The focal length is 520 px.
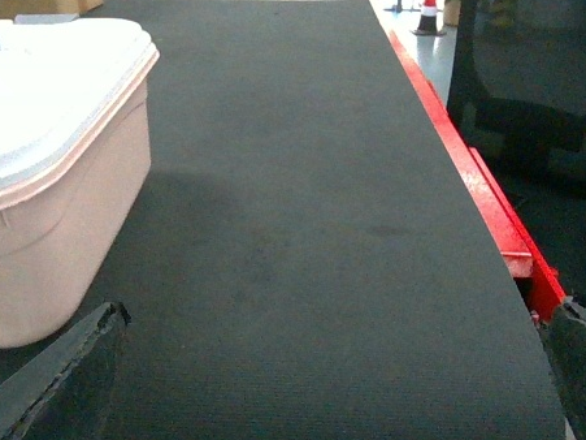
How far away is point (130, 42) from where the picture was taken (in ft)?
1.522

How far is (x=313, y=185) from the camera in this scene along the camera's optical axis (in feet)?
1.918

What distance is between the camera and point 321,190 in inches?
22.58

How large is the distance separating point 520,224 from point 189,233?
0.329m

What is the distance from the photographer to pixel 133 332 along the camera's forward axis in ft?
1.301

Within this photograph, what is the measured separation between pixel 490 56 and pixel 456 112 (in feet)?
0.547

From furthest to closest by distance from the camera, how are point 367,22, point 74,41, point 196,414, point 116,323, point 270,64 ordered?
point 367,22
point 270,64
point 74,41
point 196,414
point 116,323

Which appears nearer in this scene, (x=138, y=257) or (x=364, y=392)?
(x=364, y=392)

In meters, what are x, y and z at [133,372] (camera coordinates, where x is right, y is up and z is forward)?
(-0.113, -0.108, 0.371)

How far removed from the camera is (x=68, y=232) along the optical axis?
1.173ft

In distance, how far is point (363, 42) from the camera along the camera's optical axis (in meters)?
1.083

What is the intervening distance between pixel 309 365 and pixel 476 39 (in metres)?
1.198

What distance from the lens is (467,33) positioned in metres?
1.332

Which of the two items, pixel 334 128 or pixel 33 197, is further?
pixel 334 128

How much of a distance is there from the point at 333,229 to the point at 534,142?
1.013 metres

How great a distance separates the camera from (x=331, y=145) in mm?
672

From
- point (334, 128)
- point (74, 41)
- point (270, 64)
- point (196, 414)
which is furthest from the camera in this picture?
point (270, 64)

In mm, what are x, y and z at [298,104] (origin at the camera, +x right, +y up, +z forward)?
(8, 176, 790)

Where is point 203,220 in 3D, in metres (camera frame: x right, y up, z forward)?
(-0.090, 0.000, 0.522)

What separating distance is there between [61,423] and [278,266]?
0.383m

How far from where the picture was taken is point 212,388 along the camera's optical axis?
0.367 m

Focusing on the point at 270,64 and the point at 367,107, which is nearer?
the point at 367,107

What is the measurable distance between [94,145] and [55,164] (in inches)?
3.05
